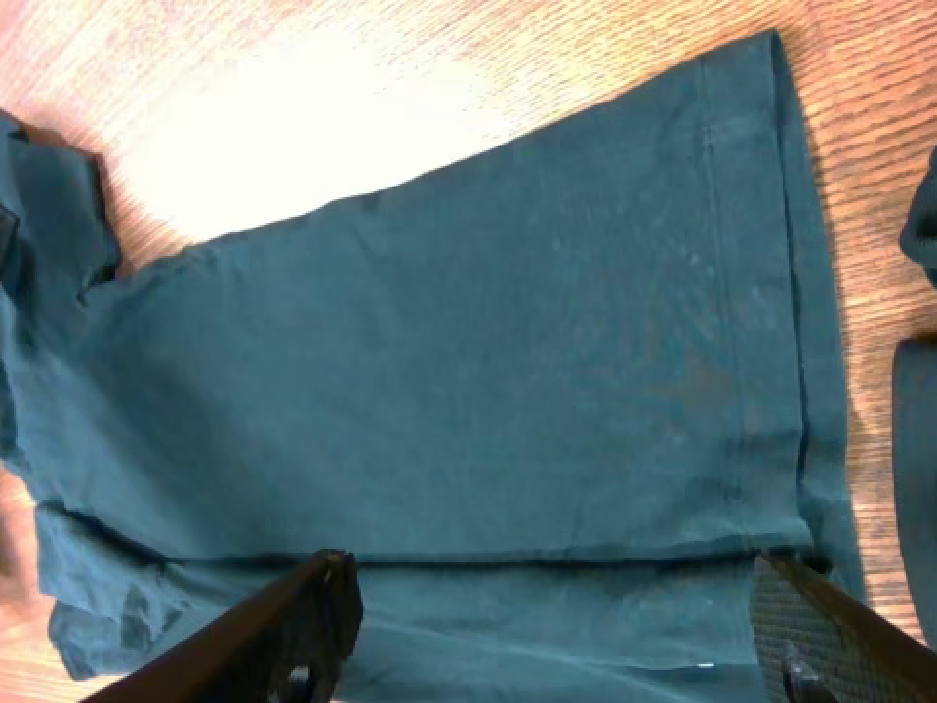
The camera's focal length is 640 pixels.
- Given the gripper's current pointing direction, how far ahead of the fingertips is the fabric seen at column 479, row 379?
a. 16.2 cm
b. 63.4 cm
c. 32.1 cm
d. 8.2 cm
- a. 16.2 cm
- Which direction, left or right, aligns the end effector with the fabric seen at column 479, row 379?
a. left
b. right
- a. left
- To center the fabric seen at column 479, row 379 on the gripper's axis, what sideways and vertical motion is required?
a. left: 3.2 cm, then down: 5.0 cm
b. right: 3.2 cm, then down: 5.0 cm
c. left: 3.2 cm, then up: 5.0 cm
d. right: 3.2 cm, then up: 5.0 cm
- a. left: 3.2 cm, then down: 5.0 cm
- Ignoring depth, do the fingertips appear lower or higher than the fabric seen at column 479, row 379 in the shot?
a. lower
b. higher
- a. lower
